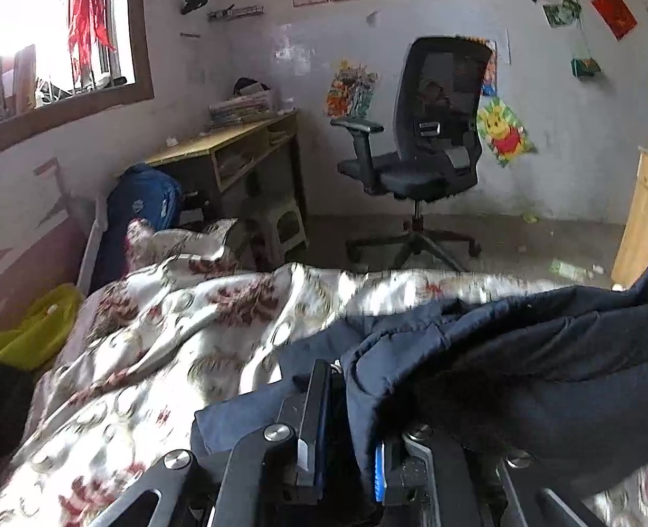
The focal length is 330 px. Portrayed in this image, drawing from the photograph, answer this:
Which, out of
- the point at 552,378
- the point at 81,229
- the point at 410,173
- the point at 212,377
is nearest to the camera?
the point at 552,378

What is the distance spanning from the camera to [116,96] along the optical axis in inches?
34.47

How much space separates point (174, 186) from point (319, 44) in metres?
1.384

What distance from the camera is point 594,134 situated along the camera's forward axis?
1463 mm

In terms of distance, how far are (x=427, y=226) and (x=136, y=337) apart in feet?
5.627

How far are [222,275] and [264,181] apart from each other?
58.92 inches

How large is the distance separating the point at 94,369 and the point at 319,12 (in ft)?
6.509

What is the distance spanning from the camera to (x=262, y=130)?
1.292 m

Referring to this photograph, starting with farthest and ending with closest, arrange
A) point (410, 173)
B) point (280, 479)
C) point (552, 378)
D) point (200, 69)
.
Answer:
point (200, 69) > point (410, 173) > point (552, 378) > point (280, 479)

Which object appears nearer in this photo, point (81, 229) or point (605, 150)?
point (81, 229)

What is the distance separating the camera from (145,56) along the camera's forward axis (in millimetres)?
974

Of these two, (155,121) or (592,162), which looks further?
(592,162)

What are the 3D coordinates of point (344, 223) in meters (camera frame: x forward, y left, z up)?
(2.009, -0.125, 0.252)

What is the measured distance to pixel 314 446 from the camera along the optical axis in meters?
0.070

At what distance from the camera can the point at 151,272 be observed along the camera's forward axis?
2.019 feet

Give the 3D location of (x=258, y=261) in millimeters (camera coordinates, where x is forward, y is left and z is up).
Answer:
(1658, 338, 14)

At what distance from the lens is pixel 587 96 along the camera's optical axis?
1356 millimetres

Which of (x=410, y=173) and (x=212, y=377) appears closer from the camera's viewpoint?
(x=212, y=377)

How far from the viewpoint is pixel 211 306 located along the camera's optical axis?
53.6 centimetres

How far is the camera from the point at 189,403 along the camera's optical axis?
15.47 inches

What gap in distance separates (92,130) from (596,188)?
279.3 cm

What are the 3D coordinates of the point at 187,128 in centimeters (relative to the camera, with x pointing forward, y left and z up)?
(133.6, 64.9, 64.2)

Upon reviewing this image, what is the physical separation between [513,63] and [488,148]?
0.598 metres
